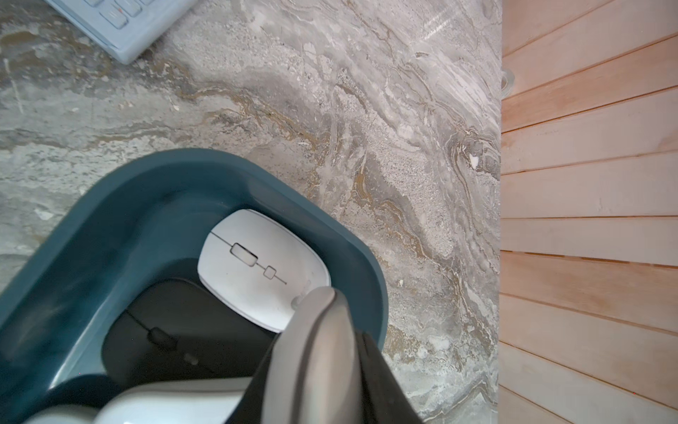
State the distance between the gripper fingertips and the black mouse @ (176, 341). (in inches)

3.7 inches.

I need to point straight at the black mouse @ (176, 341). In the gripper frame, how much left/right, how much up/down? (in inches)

Left 3.3 inches, down 1.4 inches.

